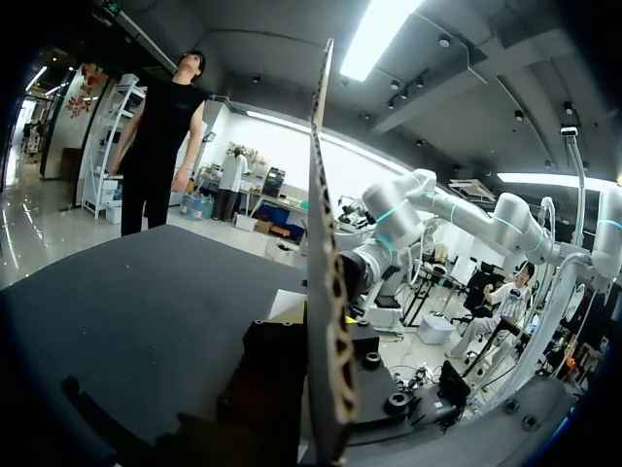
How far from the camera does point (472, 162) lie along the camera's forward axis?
375.2 cm

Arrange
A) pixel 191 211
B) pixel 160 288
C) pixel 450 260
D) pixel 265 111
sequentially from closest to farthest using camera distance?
pixel 160 288, pixel 191 211, pixel 265 111, pixel 450 260

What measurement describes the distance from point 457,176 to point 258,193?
210.04 inches

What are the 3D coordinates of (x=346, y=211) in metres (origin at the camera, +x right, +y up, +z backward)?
(0.367, 0.182, -2.212)

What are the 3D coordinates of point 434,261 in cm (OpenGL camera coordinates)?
(269.2, -72.5, -391.6)

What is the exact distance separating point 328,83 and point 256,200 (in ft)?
9.669

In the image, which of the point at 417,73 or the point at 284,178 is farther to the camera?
the point at 284,178

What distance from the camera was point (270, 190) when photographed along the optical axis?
4.370 meters

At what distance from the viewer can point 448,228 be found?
4858 mm

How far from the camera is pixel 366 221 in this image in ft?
5.091

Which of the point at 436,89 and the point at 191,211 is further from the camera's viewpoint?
the point at 191,211

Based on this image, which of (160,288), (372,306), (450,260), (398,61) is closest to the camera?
(160,288)

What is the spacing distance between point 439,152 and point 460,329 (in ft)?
13.417

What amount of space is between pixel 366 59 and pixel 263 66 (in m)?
2.780

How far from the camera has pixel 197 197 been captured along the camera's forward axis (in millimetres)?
3304

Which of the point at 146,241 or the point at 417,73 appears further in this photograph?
the point at 417,73

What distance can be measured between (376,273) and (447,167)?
18.803 ft

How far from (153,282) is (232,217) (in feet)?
13.560

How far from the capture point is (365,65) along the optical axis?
1.524 metres

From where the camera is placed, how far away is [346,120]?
427.2 cm

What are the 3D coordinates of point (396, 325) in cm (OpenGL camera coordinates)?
(83.7, -97.6, -177.8)

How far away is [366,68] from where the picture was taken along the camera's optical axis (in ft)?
5.142

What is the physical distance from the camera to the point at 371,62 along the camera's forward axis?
1.446 meters
